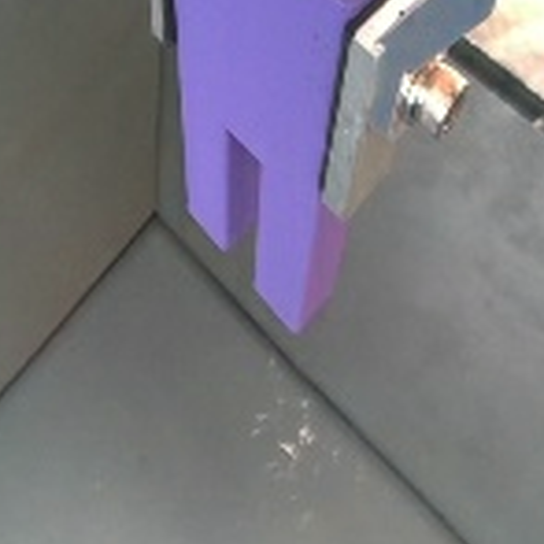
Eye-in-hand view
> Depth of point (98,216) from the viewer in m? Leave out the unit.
0.442
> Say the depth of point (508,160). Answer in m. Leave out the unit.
0.385
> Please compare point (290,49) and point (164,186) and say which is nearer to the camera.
point (290,49)
